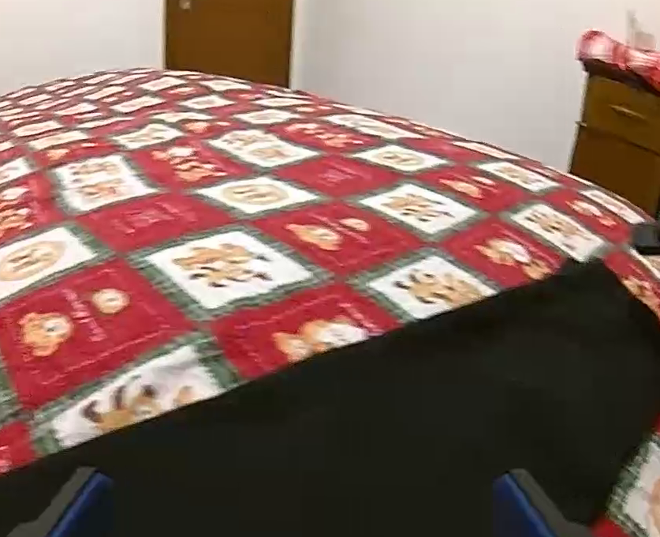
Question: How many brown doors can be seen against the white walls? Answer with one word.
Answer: One

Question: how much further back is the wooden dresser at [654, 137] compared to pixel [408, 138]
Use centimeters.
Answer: roughly 54.1 centimeters

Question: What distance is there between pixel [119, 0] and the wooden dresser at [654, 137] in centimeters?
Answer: roughly 235.0 centimeters

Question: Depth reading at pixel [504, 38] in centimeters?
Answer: roughly 190.1 centimeters

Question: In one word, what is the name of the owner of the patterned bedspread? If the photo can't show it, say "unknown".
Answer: Unknown

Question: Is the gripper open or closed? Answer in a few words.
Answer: It is open.

